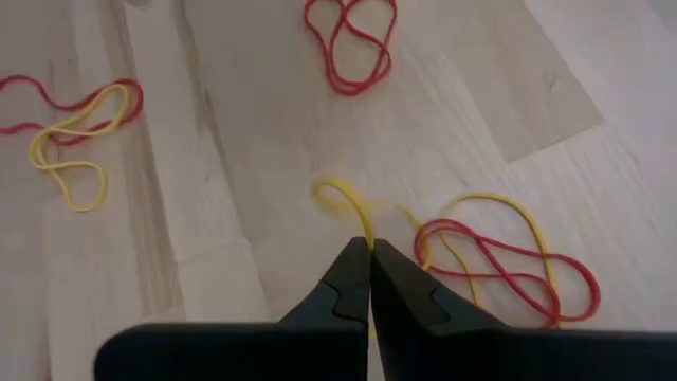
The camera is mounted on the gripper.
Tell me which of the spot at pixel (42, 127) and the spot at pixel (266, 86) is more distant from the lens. The spot at pixel (42, 127).
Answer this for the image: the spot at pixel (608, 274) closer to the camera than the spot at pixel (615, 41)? Yep.
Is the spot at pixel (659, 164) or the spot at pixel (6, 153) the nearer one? The spot at pixel (659, 164).
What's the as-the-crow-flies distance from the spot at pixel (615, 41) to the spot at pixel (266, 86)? Approx. 18.5 centimetres.
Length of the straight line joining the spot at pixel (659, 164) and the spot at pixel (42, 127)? Approx. 37.2 centimetres.
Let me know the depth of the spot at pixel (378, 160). Approx. 18.1 centimetres.
